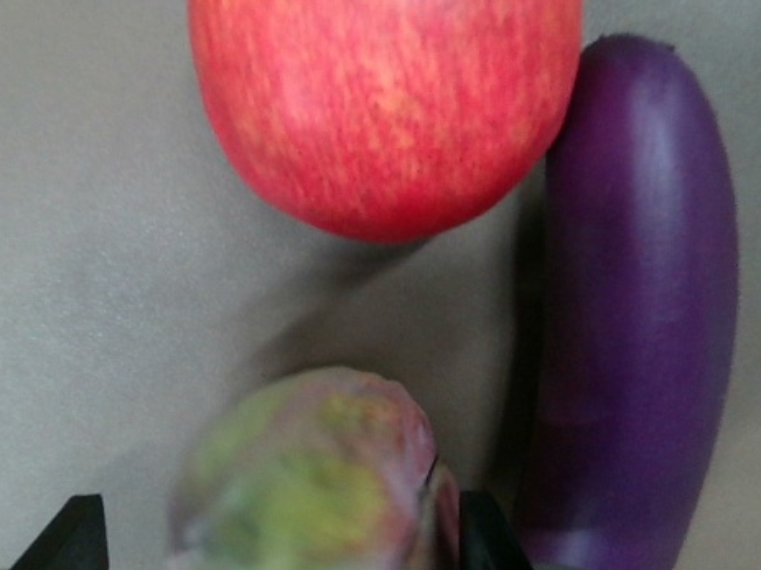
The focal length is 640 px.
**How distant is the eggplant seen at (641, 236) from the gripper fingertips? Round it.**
11 cm.

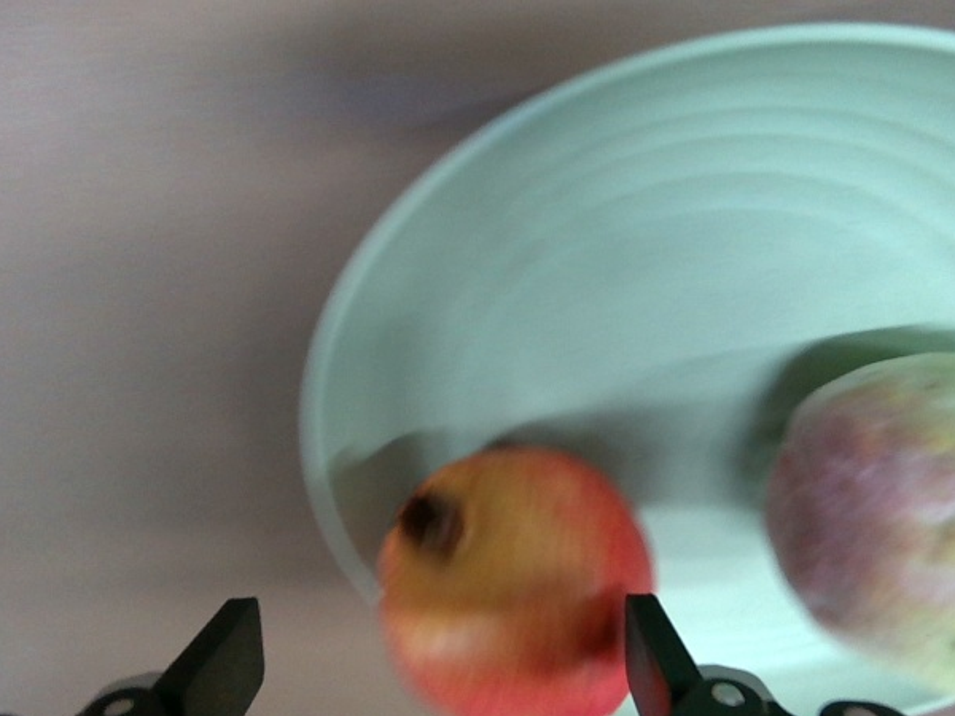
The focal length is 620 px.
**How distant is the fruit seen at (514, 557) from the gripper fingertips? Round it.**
3 cm.

